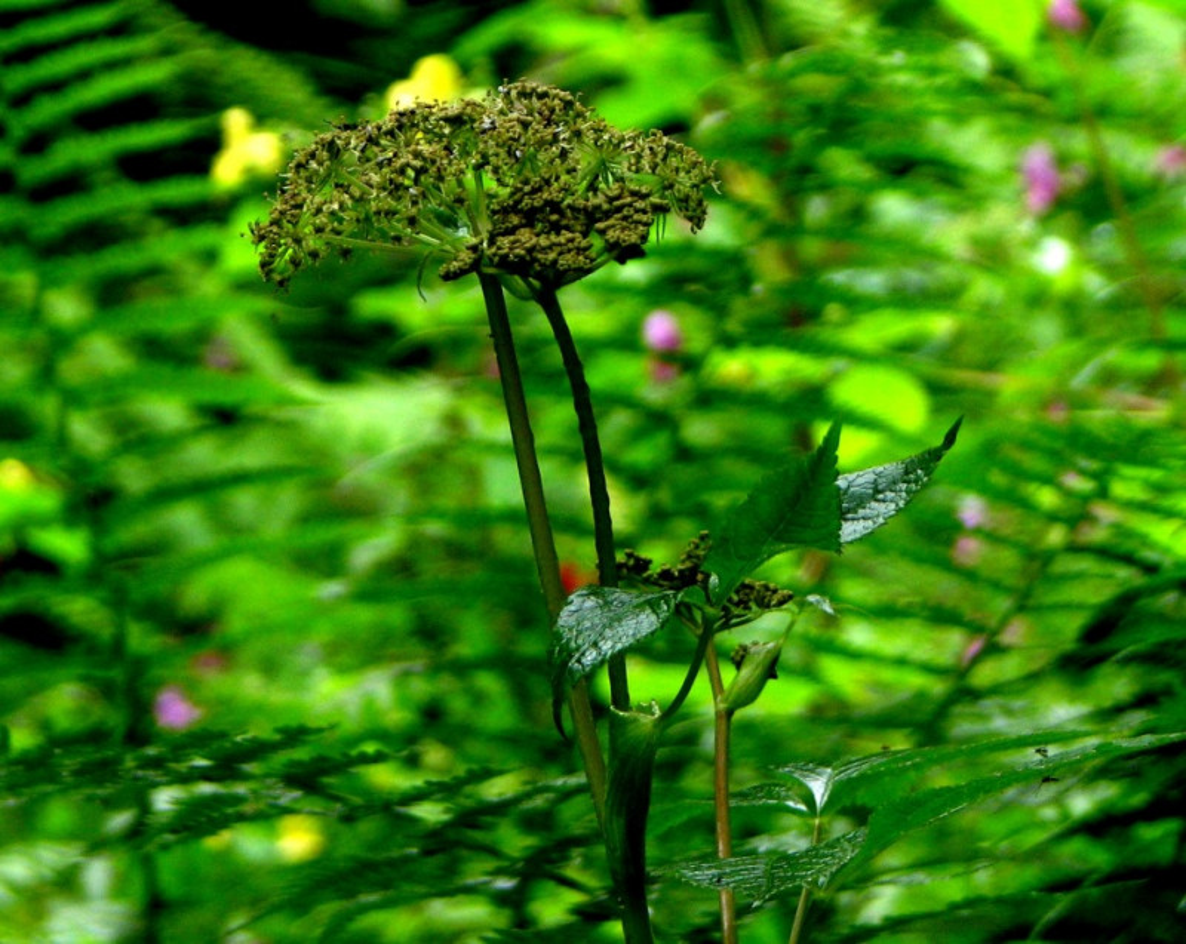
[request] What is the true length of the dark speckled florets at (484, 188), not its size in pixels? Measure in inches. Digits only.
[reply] 6.0
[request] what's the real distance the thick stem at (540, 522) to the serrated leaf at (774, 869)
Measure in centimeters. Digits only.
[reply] 13.0
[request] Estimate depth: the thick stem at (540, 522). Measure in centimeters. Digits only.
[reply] 63.8
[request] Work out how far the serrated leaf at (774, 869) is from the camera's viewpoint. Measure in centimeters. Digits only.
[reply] 59.9
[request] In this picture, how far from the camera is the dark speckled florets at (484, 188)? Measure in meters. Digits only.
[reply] 0.661
